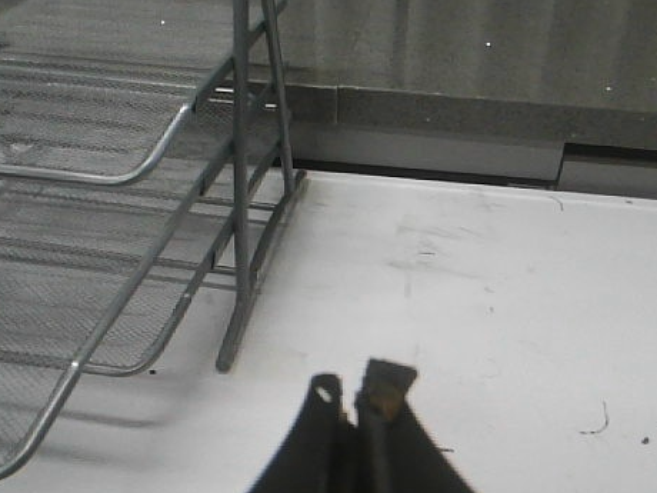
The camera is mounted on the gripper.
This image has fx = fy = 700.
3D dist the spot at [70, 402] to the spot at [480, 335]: 28.6 cm
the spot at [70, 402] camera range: 46.1 cm
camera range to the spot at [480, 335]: 51.9 cm
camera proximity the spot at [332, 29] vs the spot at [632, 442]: The spot at [632, 442]
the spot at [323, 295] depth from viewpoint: 55.7 cm
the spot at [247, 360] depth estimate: 49.5 cm
